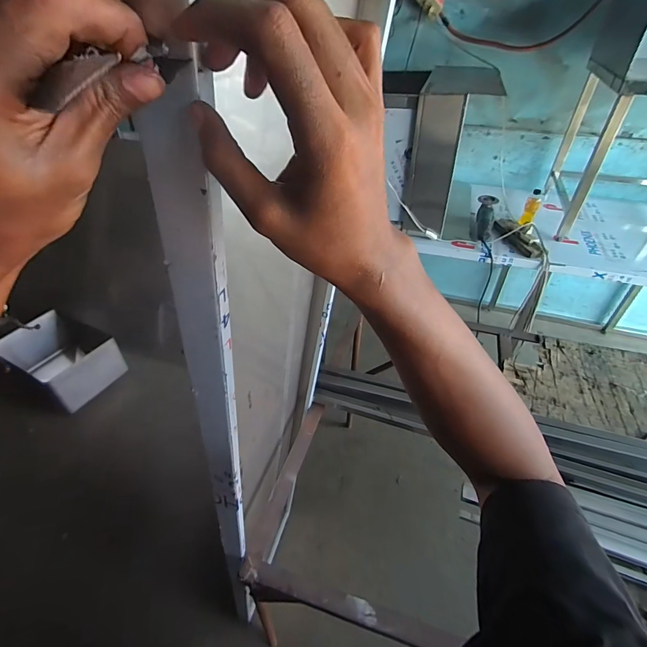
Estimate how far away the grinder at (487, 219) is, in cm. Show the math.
Opposite edges: (489, 195), (477, 241)
Actual size ≈ 20.9 cm
Apparent size = √((489 − 477)² + (241 − 195)²) = 48 px
Focal length ≈ 360 px
Depth = focal length × actual size ÷ apparent size = 360 × 20.9 ÷ 48 = 156.7 cm
